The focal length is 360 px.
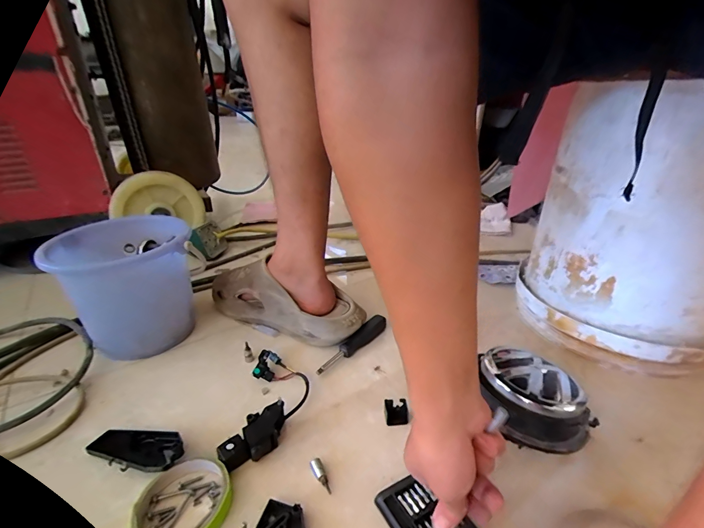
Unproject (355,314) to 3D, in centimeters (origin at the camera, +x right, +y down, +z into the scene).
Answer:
(0.6, 7.7, 55.8)

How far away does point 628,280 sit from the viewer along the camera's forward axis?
457mm

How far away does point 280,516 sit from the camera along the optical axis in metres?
0.329

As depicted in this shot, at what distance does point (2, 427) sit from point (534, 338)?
2.276 ft

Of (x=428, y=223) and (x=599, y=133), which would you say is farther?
(x=599, y=133)

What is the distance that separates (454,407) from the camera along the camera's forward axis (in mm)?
263

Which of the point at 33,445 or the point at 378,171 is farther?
the point at 33,445

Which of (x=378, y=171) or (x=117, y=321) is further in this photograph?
(x=117, y=321)

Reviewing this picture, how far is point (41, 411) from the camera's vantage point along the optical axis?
1.436ft

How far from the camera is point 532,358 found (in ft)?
1.397

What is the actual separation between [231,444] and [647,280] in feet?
1.711

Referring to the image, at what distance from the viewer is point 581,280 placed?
49.8 centimetres

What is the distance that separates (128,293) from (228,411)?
21.3cm

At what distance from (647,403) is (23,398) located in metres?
0.802

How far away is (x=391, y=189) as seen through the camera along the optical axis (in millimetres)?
196

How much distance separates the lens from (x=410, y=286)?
218 mm

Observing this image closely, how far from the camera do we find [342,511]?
338 mm

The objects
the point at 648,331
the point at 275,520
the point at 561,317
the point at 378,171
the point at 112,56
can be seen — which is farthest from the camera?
the point at 112,56

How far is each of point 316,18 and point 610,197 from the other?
43.3 cm

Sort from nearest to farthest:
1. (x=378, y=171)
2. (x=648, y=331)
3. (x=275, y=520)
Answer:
(x=378, y=171)
(x=275, y=520)
(x=648, y=331)

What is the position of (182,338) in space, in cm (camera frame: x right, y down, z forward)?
(-26.7, 11.9, 57.2)

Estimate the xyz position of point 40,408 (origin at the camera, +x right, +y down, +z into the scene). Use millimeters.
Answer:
(-377, 175, 438)

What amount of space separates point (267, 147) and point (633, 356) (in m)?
0.550
